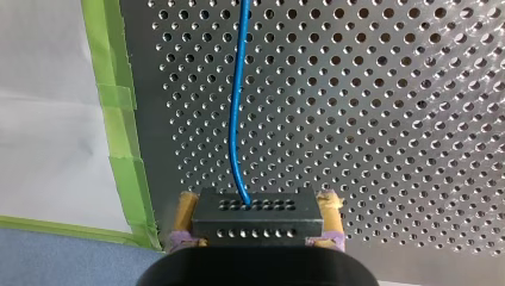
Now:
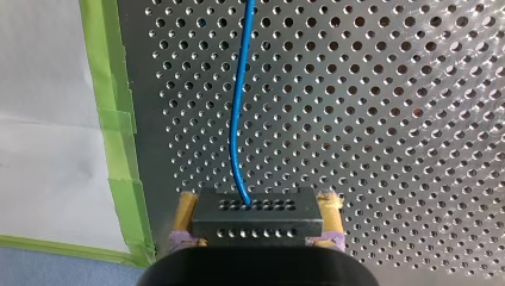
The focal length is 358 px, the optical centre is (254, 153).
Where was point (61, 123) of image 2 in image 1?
[60, 99]
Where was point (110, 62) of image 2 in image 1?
[108, 34]
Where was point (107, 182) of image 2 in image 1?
[108, 161]
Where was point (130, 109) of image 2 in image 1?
[130, 84]
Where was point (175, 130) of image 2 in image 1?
[176, 105]
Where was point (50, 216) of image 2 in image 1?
[51, 196]
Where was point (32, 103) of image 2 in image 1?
[30, 78]
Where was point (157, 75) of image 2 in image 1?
[157, 48]
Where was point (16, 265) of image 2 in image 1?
[18, 246]
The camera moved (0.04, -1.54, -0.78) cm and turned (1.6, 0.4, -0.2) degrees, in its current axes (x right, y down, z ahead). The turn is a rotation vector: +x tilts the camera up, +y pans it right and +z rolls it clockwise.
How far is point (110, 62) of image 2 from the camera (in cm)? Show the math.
Same point in image 1: (108, 34)
Lens distortion: small
Without the rotation = (108, 34) rotated by (-1.6, -0.4, 0.2) degrees = (107, 44)
Shift in y = 44 − 62 = -18 px
Pixels from centre = 44 − 153 = -109 px
Depth = (focal length × move down − pixels from centre × move ahead) / shift = (358 × (-1.54) − (-109) × (-0.78)) / (-18) = (-551.32 − 85.02) / (-18) = -636.34 / (-18) = 35.4 cm
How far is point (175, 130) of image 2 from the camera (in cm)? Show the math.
Same point in image 1: (176, 105)
Lens distortion: small
Without the rotation = (176, 105) rotated by (-1.6, -0.4, 0.2) degrees = (174, 115)
Shift in y = 115 − 130 = -15 px
Pixels from centre = 115 − 153 = -38 px
Depth = (focal length × move down − pixels from centre × move ahead) / shift = (358 × (-1.54) − (-38) × (-0.78)) / (-15) = (-551.32 − 29.64) / (-15) = -580.96 / (-15) = 38.7 cm
